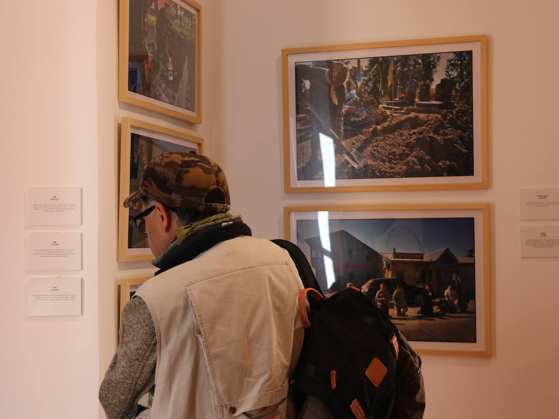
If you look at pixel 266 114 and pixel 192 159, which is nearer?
pixel 192 159

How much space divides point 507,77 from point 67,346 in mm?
2478

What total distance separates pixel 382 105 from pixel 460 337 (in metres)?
1.28

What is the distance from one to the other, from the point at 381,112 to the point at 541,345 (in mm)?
1433

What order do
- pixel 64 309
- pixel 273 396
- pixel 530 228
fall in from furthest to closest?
1. pixel 530 228
2. pixel 64 309
3. pixel 273 396

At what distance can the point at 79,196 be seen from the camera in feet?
7.08

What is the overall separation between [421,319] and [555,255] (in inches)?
28.7

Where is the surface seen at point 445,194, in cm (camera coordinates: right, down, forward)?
(86, -8, 279)

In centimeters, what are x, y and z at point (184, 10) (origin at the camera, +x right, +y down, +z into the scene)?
(-50, -104, 274)

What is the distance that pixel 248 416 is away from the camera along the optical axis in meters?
1.28

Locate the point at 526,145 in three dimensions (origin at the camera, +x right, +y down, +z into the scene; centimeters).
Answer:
(125, -33, 273)

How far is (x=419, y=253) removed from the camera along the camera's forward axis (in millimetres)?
2788

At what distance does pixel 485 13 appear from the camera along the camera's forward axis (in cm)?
278

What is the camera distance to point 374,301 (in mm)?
2807

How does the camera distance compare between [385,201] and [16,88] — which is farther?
[385,201]

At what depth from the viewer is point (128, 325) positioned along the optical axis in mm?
1280

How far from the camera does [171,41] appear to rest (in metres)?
2.62

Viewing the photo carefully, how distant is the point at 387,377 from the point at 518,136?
1860mm

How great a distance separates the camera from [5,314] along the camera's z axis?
85.0 inches

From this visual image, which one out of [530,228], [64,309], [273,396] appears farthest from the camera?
[530,228]

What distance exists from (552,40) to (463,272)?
1252 millimetres

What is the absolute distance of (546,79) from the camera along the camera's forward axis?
107 inches
